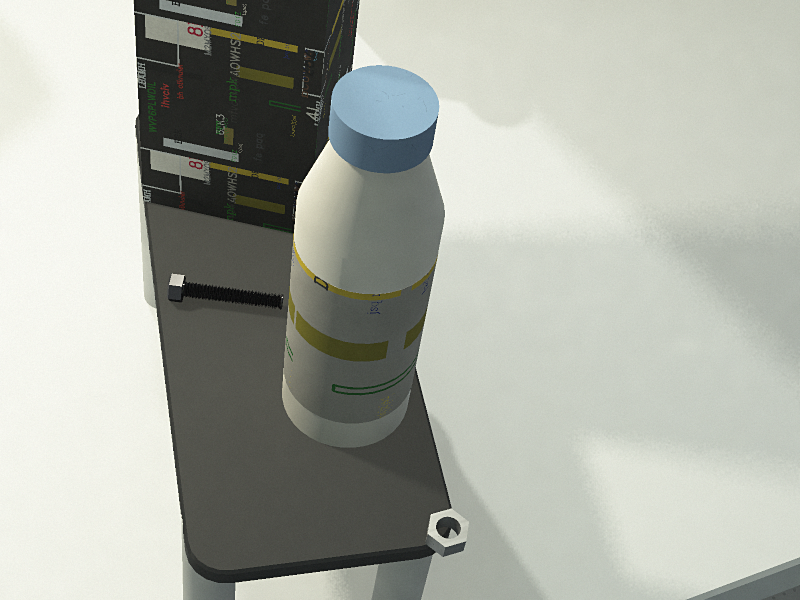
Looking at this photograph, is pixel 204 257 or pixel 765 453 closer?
pixel 204 257

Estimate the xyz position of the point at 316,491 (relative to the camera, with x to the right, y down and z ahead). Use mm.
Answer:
(-28, 64, 466)

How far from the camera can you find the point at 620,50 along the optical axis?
786 millimetres

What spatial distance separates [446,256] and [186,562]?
250 millimetres

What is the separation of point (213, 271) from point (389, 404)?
0.098 m

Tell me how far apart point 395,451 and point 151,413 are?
6.23 inches

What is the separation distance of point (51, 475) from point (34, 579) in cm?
4.8

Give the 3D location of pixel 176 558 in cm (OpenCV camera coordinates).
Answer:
(-8.9, 10.3, 55.6)

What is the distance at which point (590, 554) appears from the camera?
0.578m

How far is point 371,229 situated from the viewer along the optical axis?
397 millimetres

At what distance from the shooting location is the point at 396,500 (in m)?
0.468

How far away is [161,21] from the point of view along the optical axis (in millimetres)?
468

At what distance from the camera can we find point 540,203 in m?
0.703

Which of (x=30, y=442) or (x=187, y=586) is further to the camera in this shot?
(x=30, y=442)

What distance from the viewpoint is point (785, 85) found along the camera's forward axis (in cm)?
78.3

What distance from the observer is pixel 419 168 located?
39.4 cm

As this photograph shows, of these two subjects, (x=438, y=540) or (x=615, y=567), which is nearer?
(x=438, y=540)
